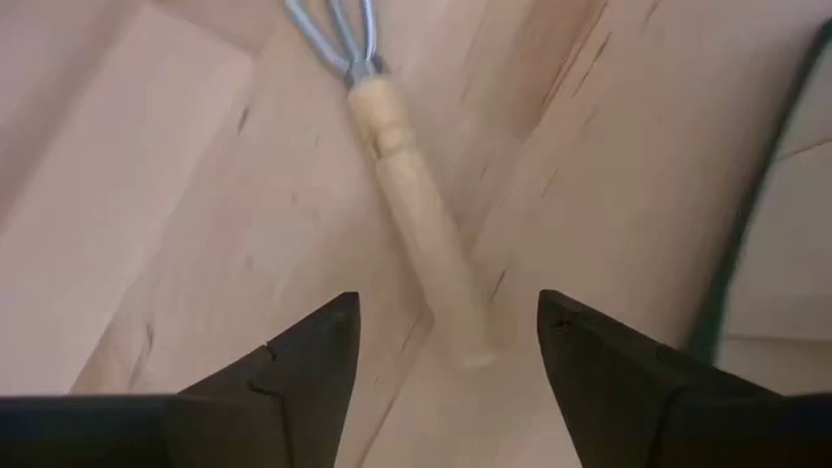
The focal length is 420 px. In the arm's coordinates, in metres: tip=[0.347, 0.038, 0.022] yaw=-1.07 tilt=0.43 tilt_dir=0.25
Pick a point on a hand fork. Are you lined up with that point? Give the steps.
Hand fork: pixel (415, 222)
Spot straight below the gripper: (441, 301)
Offset right in the image ≈ -0.008 m
Offset up in the image ≈ 0.024 m
Image right, in the arm's axes = (cos(yaw), sin(yaw)) = (cos(-1.07), sin(-1.07)) = (0.480, -0.877)
Image up, in the arm's axes = (-sin(yaw), cos(yaw)) = (0.877, 0.480)
Move = offset right × image right + offset up × image up = -0.008 × (0.480, -0.877) + 0.024 × (0.877, 0.480) = (0.017, 0.019) m
Target = tip + move = (0.347, 0.038) + (0.017, 0.019) = (0.364, 0.057) m
Distance to move = √(0.017² + 0.019²) = 0.025 m
Lined up (within 0.02 m)? 0.025 ≥ 0.02, so no
